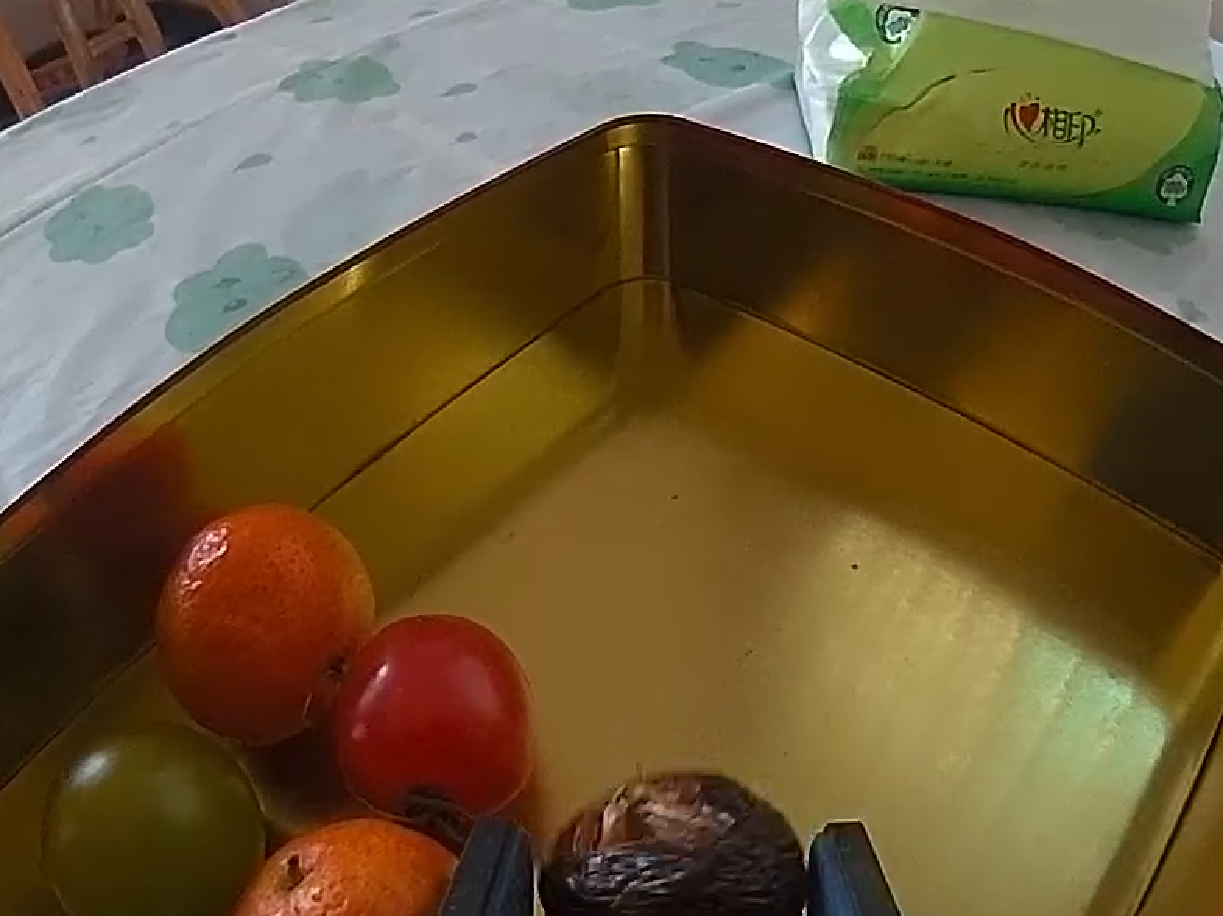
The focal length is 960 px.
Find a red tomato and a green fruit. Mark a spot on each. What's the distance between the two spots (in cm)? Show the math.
Red tomato: at (429, 720), depth ≈ 13.6 cm
Green fruit: at (153, 818), depth ≈ 12.0 cm
Gap across the image ≈ 4.0 cm
Depth gap = 13.6 - 12.0 = 1.6 cm
Distance = √(gap across the image² + depth gap²) = √(4.0² + 1.6²) = 4.3 cm
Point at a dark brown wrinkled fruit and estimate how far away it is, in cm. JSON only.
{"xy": [672, 888], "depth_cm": 11.2}
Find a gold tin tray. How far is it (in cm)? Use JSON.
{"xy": [828, 494], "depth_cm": 19.6}
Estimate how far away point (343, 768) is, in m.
0.14
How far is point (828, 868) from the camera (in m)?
0.11
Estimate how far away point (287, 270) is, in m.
0.25
